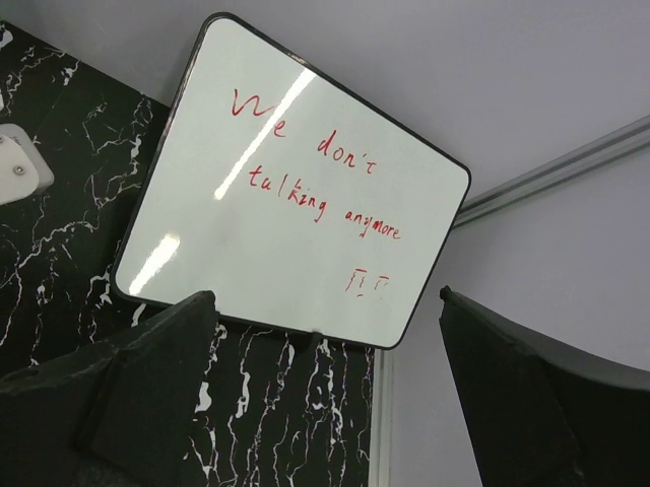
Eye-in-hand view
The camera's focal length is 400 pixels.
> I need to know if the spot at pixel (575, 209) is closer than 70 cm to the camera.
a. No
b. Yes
b.
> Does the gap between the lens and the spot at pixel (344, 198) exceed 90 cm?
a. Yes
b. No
b.
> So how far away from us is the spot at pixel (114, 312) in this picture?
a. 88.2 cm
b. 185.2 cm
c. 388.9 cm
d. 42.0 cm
d.
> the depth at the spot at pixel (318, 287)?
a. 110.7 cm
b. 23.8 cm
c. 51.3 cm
c.
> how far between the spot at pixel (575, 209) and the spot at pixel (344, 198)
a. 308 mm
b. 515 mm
a.
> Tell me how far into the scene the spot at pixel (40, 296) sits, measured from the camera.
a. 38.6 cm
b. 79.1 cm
a.
